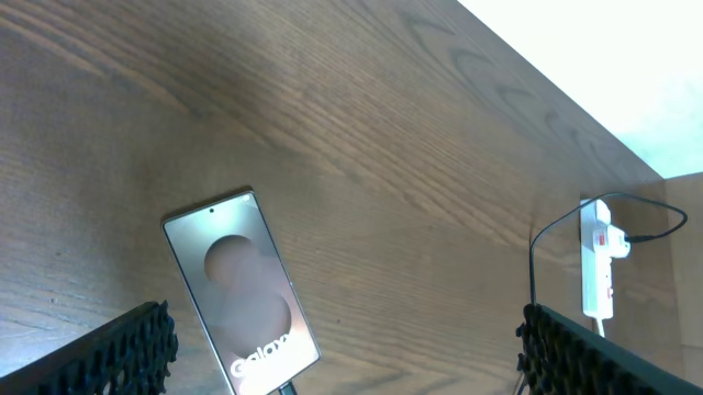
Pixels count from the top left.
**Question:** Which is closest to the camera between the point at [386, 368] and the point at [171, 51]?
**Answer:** The point at [171, 51]

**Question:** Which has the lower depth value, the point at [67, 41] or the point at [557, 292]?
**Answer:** The point at [67, 41]

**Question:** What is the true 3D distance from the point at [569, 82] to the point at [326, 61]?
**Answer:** Approximately 53.4 cm

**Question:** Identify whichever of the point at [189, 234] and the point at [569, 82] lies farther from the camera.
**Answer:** The point at [569, 82]

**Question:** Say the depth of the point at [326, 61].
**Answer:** Approximately 39.3 cm

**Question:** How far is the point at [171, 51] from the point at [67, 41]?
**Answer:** Approximately 7.1 cm

